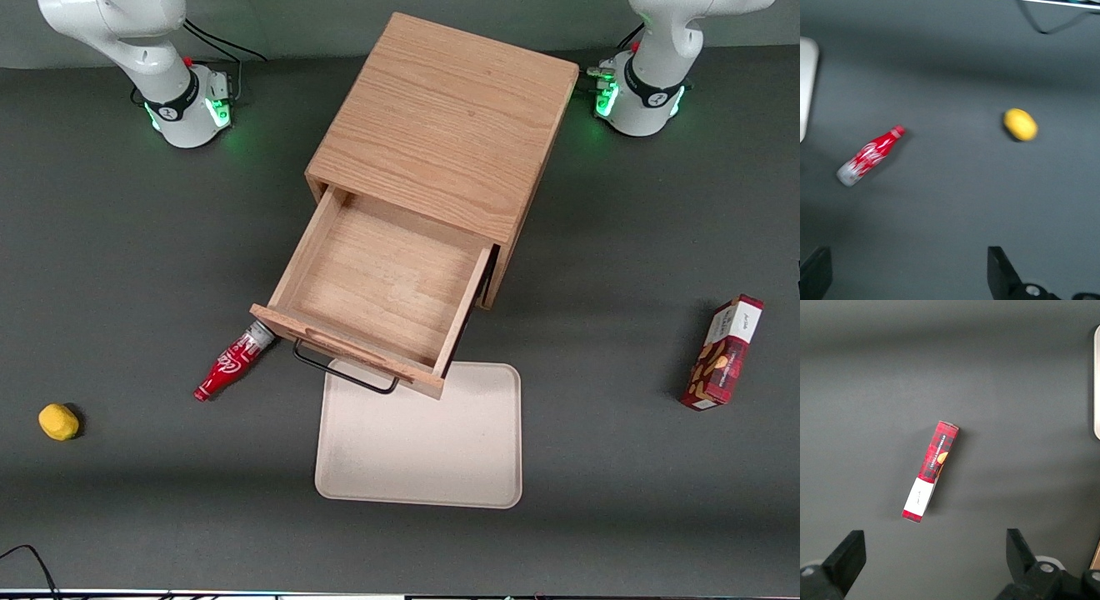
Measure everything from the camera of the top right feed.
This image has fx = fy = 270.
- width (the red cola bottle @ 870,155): 5.1 centimetres
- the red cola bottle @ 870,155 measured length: 20.2 centimetres
